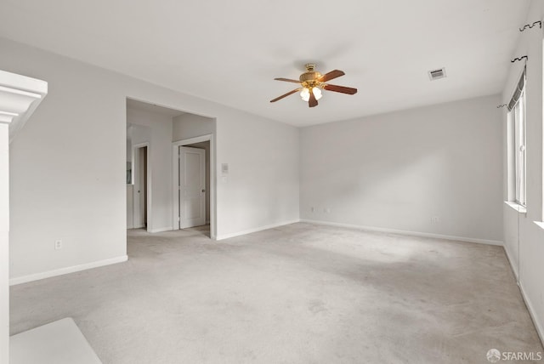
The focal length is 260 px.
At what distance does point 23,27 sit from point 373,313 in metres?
4.29

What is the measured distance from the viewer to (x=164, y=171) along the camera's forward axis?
19.5 ft

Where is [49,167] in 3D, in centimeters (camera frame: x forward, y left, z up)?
(310, 263, 17)

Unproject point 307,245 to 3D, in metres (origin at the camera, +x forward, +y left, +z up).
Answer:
(4.57, -0.62, -1.11)

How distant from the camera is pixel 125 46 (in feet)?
9.71

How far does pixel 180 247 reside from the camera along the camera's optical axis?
440cm

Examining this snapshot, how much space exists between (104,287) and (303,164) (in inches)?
208

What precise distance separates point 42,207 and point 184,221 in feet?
10.8

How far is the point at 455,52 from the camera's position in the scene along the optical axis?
10.1 feet

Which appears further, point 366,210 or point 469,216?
point 366,210

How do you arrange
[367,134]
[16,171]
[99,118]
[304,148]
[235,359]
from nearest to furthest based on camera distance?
[235,359] → [16,171] → [99,118] → [367,134] → [304,148]

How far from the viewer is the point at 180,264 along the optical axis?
3.53 meters

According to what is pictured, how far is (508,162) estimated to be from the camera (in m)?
3.88

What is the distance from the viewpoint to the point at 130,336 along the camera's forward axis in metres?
1.91

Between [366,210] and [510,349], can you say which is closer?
[510,349]

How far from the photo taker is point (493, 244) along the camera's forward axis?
14.8ft

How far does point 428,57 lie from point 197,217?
5612mm

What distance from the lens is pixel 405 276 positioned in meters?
3.06

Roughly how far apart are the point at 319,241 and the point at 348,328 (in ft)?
9.46

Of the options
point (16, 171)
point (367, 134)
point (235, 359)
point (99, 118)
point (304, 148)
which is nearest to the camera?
point (235, 359)

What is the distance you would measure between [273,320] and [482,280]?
8.11ft

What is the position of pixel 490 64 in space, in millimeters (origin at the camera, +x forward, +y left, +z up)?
(3371, -2818, 1515)
